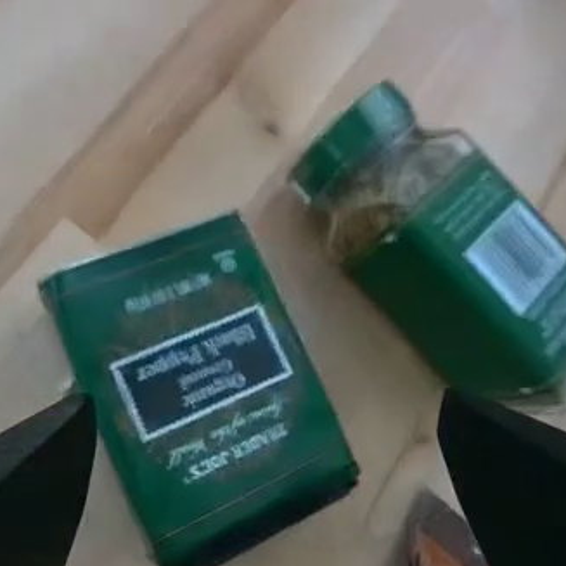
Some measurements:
If you faced the camera, which of your ears, left or right, would be nearer to the green spice jar?
=> Left.
Would swinging the camera right bring the green spice jar closer to the middle of the image?
=> Yes.
